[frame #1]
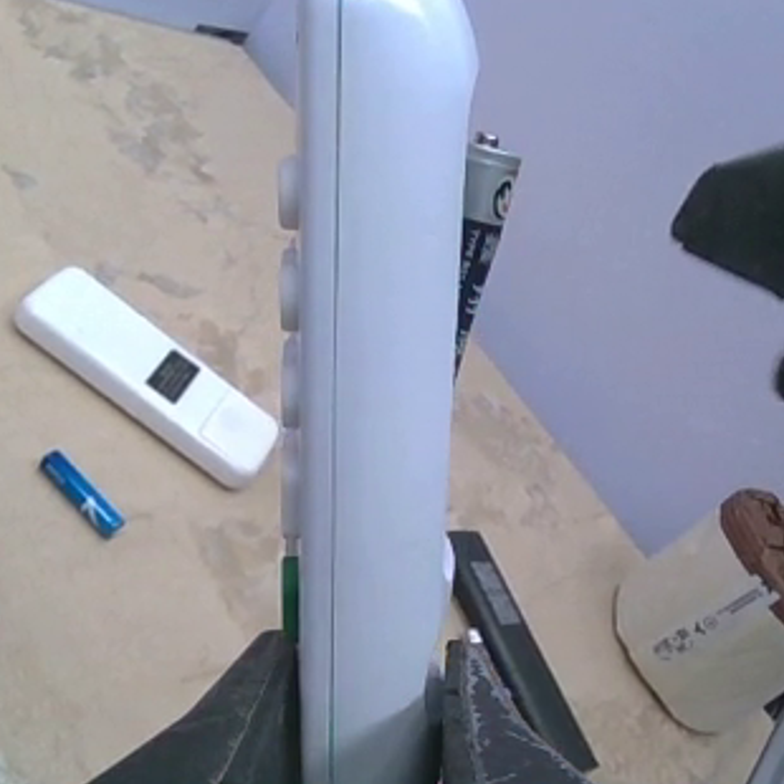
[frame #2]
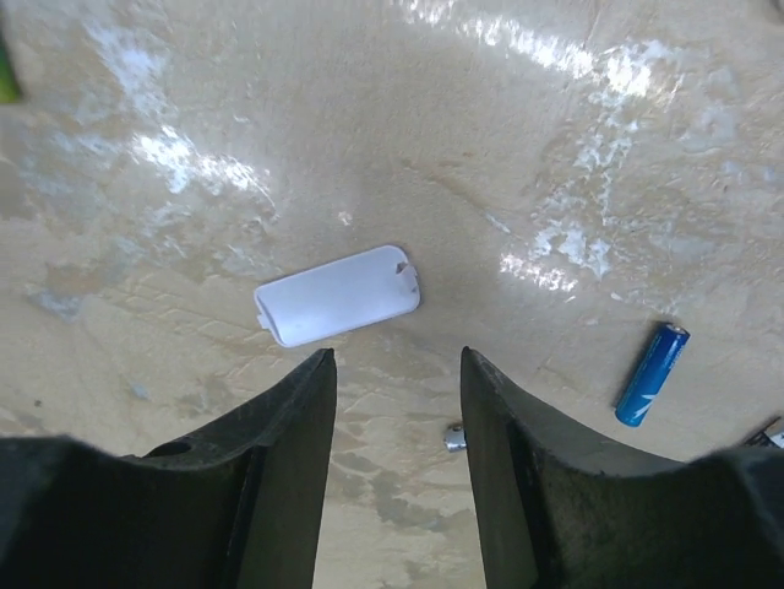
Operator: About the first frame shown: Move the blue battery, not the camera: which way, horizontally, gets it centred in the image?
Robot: right
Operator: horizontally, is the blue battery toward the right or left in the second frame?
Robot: right
